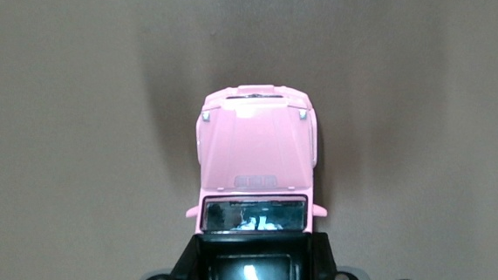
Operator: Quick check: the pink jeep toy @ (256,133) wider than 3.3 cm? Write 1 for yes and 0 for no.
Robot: 1
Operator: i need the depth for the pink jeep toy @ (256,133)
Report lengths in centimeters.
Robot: 12.8 cm
